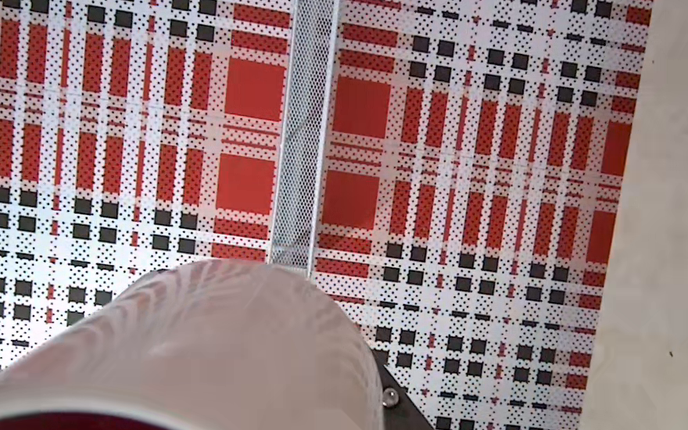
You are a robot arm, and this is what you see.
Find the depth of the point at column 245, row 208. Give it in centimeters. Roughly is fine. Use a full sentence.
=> The distance from the camera to the point at column 245, row 208 is 71 cm.
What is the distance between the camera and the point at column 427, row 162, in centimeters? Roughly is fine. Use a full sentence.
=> The z-distance from the camera to the point at column 427, row 162 is 71 cm.
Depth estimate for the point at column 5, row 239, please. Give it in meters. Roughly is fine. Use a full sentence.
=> The point at column 5, row 239 has a depth from the camera of 0.71 m.
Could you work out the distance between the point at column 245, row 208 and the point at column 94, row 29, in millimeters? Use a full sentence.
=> A straight line from the point at column 245, row 208 to the point at column 94, row 29 would be 279 mm long.
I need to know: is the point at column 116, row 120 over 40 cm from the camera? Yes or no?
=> yes
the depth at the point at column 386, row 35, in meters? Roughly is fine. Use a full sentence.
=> In camera coordinates, the point at column 386, row 35 has a depth of 0.71 m.
